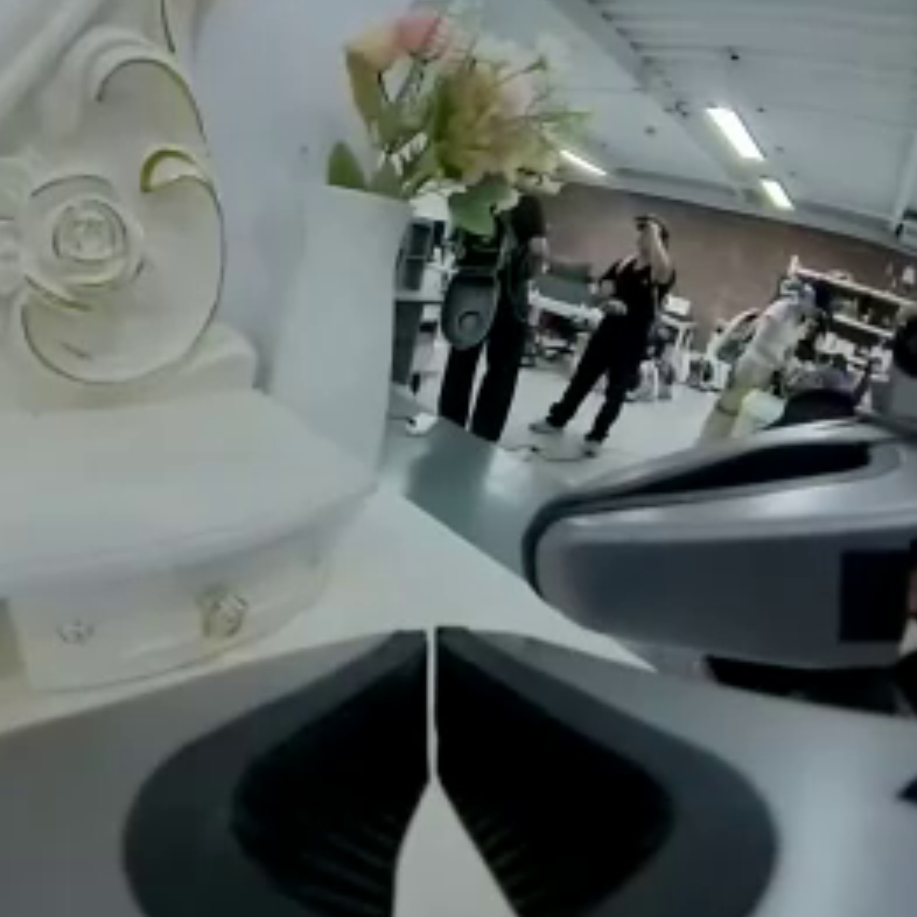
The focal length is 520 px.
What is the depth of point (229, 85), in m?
0.29
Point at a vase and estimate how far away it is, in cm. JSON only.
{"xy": [330, 355], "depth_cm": 35.4}
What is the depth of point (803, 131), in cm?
334.8
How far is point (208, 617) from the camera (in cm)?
22.7
